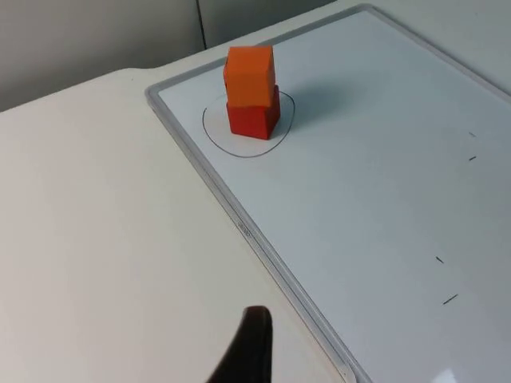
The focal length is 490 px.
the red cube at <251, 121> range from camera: 590 mm
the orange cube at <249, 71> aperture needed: 59 mm
